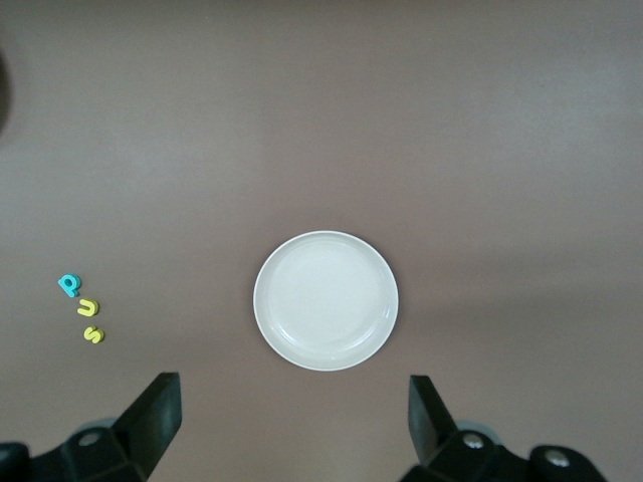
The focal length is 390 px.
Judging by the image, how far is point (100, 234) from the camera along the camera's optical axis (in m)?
0.55

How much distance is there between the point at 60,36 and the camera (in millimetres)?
516

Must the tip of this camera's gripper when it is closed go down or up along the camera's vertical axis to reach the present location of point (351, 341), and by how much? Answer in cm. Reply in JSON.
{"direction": "down", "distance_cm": 8.2}

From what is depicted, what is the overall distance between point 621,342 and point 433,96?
1.428 ft

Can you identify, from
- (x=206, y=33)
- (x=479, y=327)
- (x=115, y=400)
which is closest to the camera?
(x=206, y=33)

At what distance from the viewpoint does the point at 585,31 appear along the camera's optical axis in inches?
19.41

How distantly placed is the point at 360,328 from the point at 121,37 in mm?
512

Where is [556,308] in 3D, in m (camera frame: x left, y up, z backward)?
(-0.327, -0.093, -0.543)

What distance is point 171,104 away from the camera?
1.717 ft

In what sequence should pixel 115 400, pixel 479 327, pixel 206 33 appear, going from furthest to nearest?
pixel 115 400
pixel 479 327
pixel 206 33

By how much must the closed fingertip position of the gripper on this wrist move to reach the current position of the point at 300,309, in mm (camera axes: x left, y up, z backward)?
(22, -36, -389)

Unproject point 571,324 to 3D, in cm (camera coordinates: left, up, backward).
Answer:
(-34.9, -11.6, -54.5)

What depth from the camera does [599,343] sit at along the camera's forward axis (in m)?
0.55

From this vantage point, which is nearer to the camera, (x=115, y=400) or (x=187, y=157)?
(x=187, y=157)

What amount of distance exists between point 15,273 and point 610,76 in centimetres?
86.7

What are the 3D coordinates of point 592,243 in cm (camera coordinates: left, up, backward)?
(-36.8, -0.1, -52.9)

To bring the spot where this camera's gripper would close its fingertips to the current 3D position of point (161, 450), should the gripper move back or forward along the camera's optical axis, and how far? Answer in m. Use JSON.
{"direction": "back", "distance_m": 0.031}

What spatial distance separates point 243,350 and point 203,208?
8.45 inches

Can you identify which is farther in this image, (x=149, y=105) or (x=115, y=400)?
(x=115, y=400)

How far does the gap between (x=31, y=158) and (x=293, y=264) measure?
0.40 metres

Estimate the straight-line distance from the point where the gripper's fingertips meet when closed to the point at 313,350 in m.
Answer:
0.41

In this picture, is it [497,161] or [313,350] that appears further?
[313,350]

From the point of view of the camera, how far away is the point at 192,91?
0.52 metres

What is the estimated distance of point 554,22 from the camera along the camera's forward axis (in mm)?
493

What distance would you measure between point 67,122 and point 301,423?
54.5cm

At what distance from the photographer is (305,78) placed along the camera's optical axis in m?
0.51

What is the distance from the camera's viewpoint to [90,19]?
0.51m
